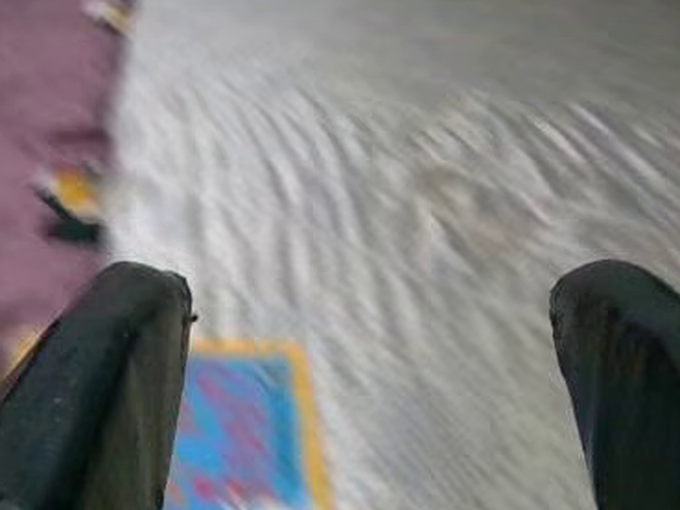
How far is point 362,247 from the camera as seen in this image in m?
0.613

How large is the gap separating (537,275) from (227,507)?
0.319 m

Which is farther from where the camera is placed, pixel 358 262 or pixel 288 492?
pixel 358 262

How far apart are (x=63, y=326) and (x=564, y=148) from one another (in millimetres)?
772

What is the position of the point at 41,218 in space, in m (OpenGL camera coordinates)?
(-0.232, 0.029, -0.572)

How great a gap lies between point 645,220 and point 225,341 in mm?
405

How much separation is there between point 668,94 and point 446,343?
592 mm

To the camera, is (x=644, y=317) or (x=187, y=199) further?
(x=187, y=199)

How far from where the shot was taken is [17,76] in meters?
0.793

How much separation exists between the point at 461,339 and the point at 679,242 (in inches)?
10.06

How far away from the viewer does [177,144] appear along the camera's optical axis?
2.413ft

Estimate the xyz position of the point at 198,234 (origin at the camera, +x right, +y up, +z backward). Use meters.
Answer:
(-0.117, 0.017, -0.611)

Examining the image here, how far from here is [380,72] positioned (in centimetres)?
92.4

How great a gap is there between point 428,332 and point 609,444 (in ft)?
1.467

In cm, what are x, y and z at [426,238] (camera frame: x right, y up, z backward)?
(7.2, 1.4, -63.3)

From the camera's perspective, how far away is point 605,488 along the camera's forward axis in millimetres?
90

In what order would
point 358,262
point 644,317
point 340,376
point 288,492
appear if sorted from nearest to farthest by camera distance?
1. point 644,317
2. point 288,492
3. point 340,376
4. point 358,262

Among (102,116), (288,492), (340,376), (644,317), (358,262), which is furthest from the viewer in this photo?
(102,116)

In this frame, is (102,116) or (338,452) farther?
(102,116)

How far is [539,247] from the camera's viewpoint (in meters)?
0.633

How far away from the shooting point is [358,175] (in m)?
0.710

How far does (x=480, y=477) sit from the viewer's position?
433 mm

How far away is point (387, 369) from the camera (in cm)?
50.1
